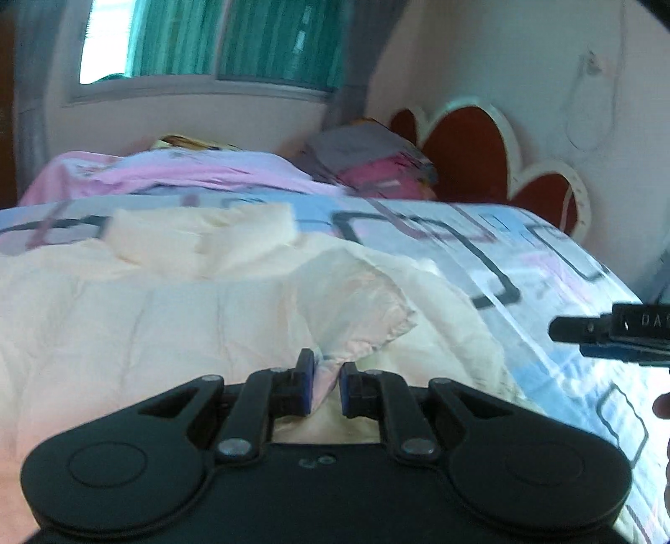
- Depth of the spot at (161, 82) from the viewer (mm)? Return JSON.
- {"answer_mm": 1238}
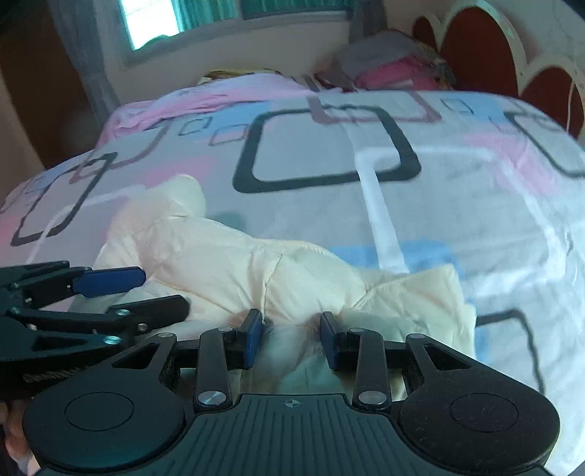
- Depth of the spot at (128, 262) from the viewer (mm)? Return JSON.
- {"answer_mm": 169}
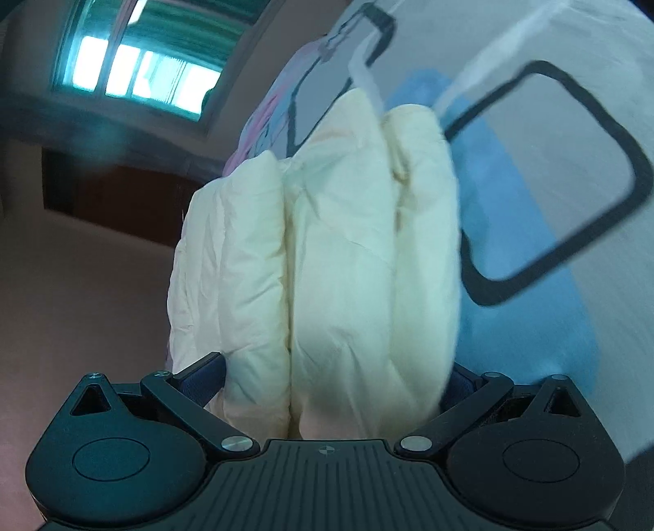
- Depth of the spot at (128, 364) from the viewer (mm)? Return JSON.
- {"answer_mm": 2023}
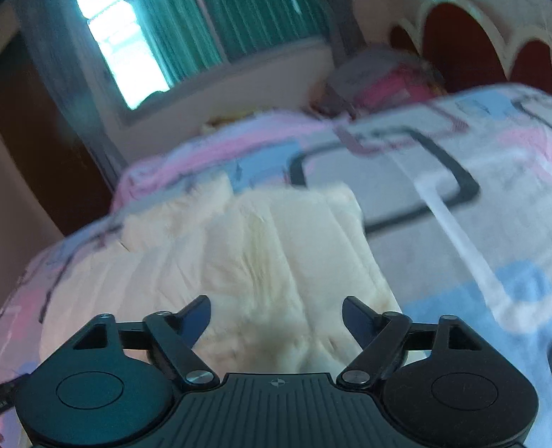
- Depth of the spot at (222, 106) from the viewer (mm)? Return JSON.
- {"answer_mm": 1677}
